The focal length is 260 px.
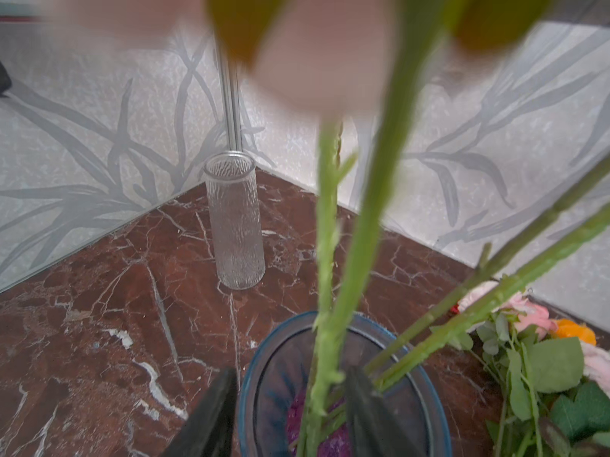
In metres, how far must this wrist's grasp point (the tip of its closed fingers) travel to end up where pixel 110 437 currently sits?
0.33

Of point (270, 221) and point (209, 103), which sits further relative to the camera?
point (209, 103)

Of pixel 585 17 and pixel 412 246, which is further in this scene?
pixel 412 246

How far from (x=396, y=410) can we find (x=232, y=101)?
2.376ft

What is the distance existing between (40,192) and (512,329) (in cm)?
77.6

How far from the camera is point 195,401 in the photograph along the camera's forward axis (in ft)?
1.01

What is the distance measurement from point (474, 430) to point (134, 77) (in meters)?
0.77

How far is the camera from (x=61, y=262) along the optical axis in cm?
43.3

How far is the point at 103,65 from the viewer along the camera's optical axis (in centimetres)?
45.0

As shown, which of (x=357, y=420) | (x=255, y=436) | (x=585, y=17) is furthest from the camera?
(x=585, y=17)

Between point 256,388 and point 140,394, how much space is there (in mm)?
275

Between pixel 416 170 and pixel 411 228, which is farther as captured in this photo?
pixel 411 228

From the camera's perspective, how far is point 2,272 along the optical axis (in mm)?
440

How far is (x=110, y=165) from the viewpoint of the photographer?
0.53m

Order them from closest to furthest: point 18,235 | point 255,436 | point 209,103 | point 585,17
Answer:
point 255,436
point 585,17
point 18,235
point 209,103

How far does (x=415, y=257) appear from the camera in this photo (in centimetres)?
51.8

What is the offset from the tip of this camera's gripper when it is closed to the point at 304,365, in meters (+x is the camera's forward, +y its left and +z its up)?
(0.070, -0.007, -0.031)

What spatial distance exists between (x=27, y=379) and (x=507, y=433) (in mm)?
577

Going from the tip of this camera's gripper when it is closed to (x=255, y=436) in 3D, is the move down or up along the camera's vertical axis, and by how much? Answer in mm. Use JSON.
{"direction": "down", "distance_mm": 41}

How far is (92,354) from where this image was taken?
0.33 metres

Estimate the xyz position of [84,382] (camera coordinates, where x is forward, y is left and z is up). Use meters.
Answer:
(0.308, 0.282, -0.184)

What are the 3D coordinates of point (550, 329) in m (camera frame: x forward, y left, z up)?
(0.358, -0.319, -0.123)

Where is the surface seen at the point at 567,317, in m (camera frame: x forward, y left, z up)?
(0.454, -0.430, -0.136)

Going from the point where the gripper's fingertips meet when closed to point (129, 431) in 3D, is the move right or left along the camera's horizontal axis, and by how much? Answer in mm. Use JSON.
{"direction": "left", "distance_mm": 195}

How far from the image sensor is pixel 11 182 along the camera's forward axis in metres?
0.41

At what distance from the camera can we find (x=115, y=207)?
0.56m

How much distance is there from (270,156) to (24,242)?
1.821ft
